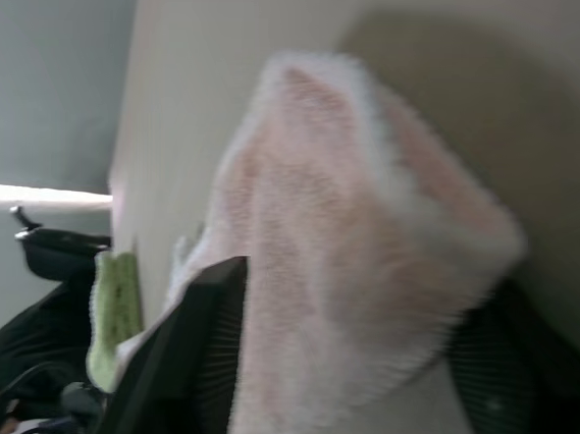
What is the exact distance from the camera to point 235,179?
155 millimetres

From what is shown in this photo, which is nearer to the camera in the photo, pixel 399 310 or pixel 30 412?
pixel 399 310

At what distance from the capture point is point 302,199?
4.35 inches

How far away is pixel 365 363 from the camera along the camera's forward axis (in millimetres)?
88

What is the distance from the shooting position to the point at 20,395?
0.935 feet

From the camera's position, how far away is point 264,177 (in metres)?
0.13

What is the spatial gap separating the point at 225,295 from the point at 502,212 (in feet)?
0.17

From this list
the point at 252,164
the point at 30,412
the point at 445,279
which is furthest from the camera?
the point at 30,412

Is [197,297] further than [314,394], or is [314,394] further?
[314,394]

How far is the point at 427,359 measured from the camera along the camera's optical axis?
78mm

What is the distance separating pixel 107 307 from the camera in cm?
46.9

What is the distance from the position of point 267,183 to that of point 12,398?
282 mm

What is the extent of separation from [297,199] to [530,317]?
0.07 m

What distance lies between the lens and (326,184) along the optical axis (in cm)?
9.8

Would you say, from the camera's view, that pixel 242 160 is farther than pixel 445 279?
Yes

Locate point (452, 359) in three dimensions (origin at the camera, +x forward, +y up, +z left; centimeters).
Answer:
(7.2, -2.6, -3.0)

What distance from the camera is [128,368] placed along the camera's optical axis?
0.07m

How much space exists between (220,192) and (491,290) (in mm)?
117

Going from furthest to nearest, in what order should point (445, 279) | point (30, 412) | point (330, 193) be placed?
1. point (30, 412)
2. point (330, 193)
3. point (445, 279)

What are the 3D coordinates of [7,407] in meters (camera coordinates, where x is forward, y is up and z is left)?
(0.278, -0.133, 0.198)

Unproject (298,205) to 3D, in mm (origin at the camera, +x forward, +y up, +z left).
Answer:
(112, 3, -2)

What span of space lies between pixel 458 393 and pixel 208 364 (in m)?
0.04
